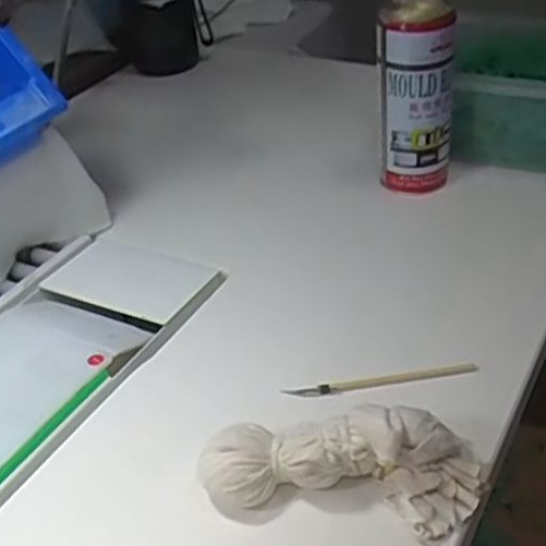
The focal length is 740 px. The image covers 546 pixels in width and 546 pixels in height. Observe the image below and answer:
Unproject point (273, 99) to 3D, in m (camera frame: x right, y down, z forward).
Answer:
(0.001, -0.225, 0.992)

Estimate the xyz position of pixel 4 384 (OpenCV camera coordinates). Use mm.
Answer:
(-185, 78, 523)

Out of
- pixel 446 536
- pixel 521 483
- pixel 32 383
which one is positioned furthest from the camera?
pixel 521 483

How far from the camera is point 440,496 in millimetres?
400

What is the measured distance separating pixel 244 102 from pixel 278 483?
0.70 metres

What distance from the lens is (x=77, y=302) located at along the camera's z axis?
604mm

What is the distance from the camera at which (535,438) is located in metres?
0.76

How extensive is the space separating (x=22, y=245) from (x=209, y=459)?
32.6cm

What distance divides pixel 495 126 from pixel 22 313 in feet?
1.48

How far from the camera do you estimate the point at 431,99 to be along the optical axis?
25.08 inches

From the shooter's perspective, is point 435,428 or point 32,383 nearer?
point 435,428

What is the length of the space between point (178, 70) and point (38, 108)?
507 millimetres

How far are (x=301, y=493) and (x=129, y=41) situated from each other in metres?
0.75

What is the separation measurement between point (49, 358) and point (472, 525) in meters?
0.32

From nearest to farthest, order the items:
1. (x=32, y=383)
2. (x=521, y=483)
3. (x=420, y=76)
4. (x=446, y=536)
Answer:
(x=446, y=536) < (x=32, y=383) < (x=420, y=76) < (x=521, y=483)

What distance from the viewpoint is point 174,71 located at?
104.6 centimetres

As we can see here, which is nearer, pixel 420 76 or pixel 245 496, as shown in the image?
pixel 245 496

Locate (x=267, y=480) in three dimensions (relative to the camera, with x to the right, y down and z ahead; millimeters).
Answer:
(-3, 118, 415)

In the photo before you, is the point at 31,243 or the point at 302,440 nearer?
the point at 302,440

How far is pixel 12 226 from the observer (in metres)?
0.64

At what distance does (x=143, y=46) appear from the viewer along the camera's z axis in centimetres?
101.0

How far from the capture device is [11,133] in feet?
1.80

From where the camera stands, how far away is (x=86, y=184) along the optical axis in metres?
0.67
